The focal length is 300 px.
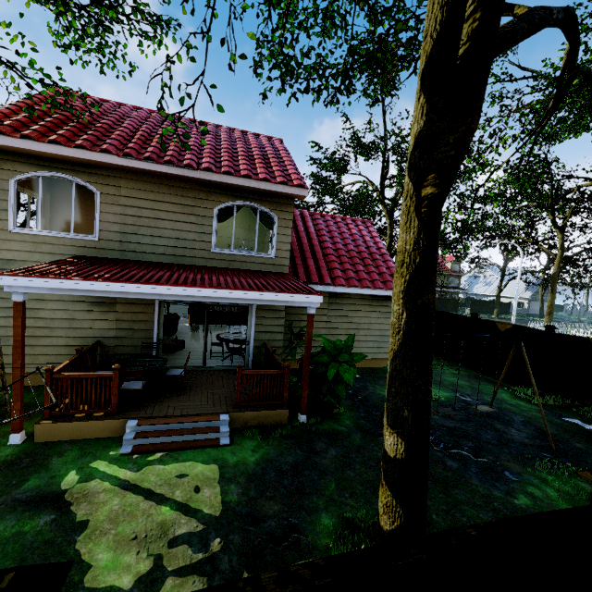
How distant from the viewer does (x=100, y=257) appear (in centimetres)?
825

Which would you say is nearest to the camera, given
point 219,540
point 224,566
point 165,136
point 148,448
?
point 224,566

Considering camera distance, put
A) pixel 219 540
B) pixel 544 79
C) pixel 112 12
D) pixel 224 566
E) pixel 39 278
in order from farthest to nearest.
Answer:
pixel 544 79 > pixel 112 12 > pixel 39 278 > pixel 219 540 > pixel 224 566

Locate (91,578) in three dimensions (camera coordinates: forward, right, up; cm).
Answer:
(331, -229, -316)

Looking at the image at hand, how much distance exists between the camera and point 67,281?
17.6 feet

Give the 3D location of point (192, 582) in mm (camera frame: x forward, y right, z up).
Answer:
(3355, -1169, -3245)

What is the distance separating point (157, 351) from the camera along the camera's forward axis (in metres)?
8.98

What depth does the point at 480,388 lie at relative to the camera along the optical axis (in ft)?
34.7

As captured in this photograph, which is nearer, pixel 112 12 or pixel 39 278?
pixel 39 278

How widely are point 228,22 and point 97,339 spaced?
27.9 ft

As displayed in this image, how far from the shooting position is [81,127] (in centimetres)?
841

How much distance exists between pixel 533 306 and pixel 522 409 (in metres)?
55.1

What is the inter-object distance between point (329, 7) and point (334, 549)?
1495 centimetres

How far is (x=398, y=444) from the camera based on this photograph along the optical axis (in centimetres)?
295

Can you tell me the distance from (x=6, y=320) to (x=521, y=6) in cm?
1173

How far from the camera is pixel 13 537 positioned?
146 inches

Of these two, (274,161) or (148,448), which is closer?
(148,448)

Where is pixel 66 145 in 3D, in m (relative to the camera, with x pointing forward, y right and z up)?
(7.38, -5.73, 3.75)

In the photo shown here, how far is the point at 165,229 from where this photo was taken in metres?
8.66

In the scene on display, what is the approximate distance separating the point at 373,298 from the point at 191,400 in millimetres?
7976

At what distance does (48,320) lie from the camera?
8.02 metres

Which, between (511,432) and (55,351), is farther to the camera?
(55,351)

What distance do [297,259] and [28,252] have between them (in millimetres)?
7928
